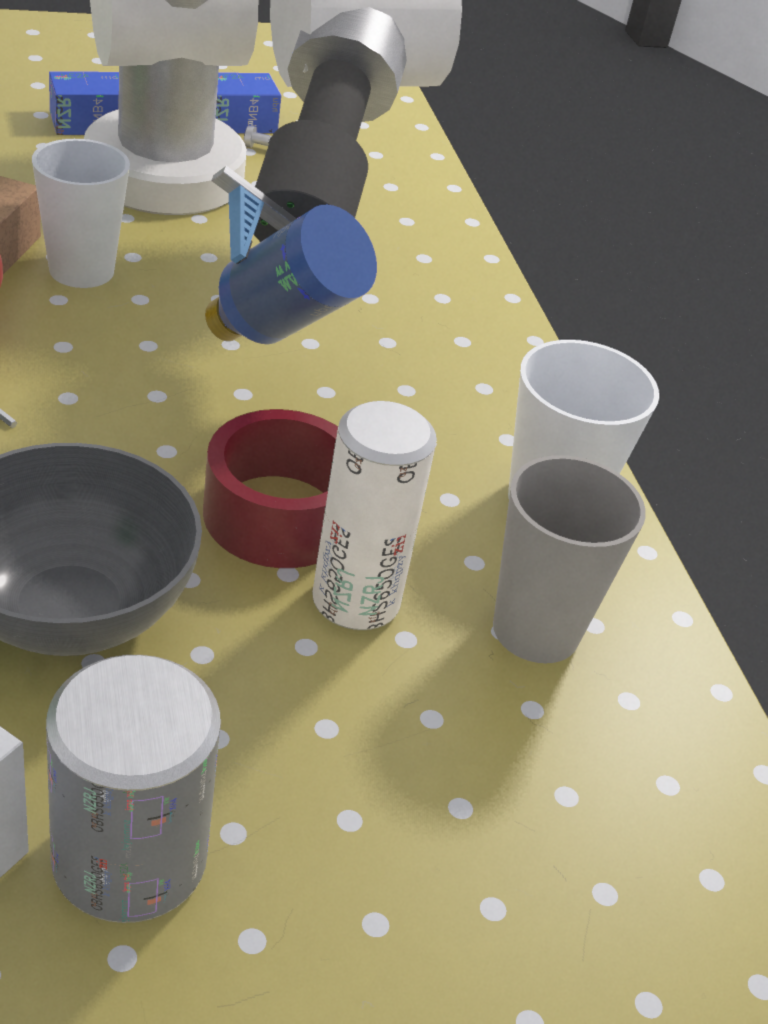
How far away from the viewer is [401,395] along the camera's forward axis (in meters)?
0.961

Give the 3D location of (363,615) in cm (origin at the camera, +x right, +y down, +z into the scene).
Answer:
(-1.2, 6.0, 76.8)

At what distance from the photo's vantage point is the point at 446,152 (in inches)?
49.63

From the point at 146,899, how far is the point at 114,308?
0.513 meters

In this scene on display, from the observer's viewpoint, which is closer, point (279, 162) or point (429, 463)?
point (429, 463)

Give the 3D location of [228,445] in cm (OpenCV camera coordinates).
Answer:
(-9.6, -4.1, 82.3)

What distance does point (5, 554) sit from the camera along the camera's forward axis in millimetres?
768

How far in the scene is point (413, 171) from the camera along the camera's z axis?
1222 mm

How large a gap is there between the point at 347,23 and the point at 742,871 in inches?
23.76

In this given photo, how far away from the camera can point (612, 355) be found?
0.860 m

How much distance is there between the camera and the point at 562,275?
263.4 cm

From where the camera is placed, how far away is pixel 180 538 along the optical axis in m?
0.762

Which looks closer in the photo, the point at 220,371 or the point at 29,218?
the point at 220,371

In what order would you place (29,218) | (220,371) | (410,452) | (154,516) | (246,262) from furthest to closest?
(29,218), (220,371), (246,262), (154,516), (410,452)

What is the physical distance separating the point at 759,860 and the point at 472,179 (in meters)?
2.364

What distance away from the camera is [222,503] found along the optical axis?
2.609ft

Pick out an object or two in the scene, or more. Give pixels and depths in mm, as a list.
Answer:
- cup (583, 394): 880 mm

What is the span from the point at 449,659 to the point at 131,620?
0.191 metres
